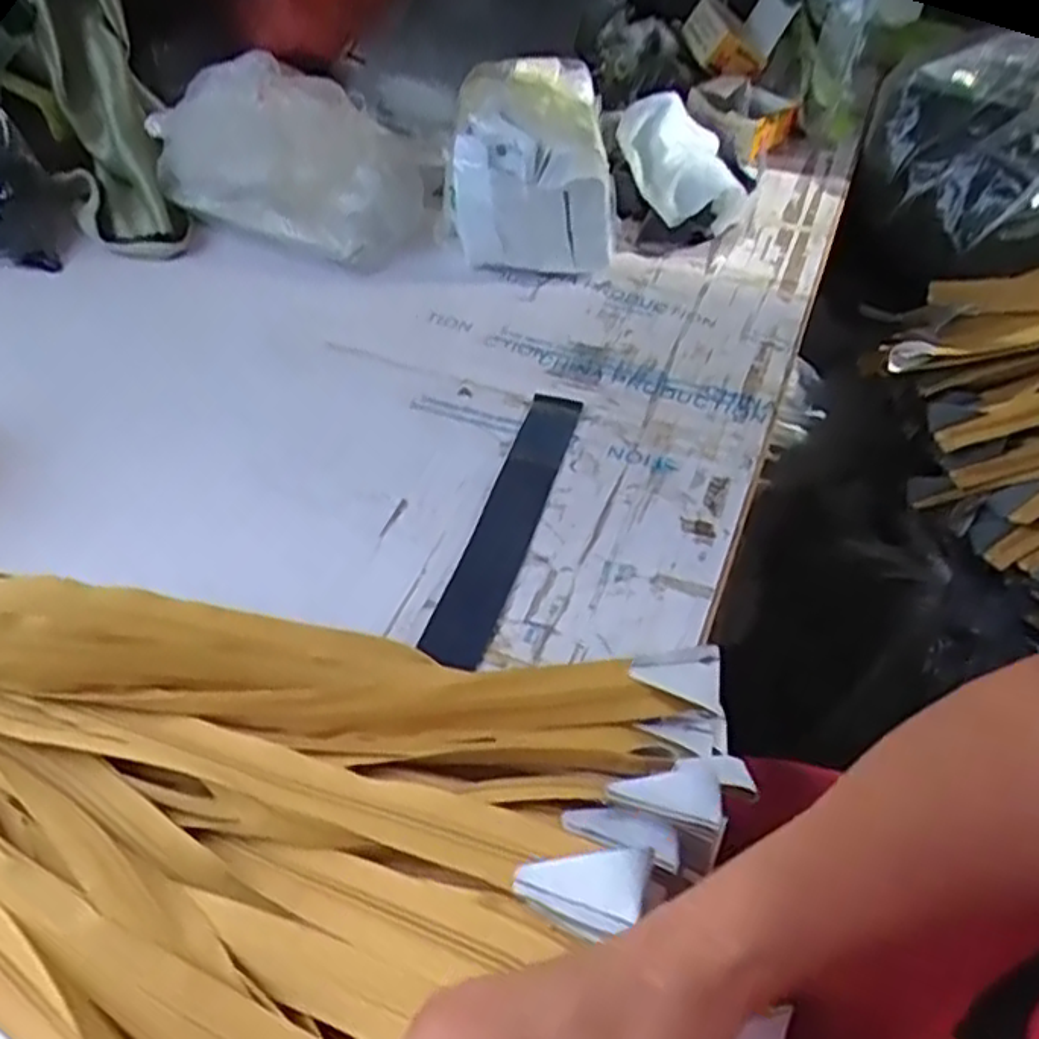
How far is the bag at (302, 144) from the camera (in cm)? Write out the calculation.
Opposite edges: (147, 119), (425, 211)
Real span ≈ 25.5 cm
Span in pixels = sqrt((425 - 147)^2 + (211 - 119)^2) = 293 px
Focal length ≈ 900 px
Distance = focal length * real span / span in pixels = 900 * 25.5 / 293 = 78.3 cm
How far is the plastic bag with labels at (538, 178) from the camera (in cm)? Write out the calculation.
Opposite edges: (528, 58), (528, 271)
Real span ≈ 18.8 cm
Span in pixels = 271 - 58 = 213 px
Distance = focal length * real span / span in pixels = 900 * 18.8 / 213 = 79.4 cm
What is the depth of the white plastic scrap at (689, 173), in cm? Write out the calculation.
Opposite edges: (641, 98), (717, 236)
Real span ≈ 14.7 cm
Span in pixels = sqrt((717 - 641)^2 + (236 - 98)^2) = 158 px
Distance = focal length * real span / span in pixels = 900 * 14.7 / 158 = 83.7 cm
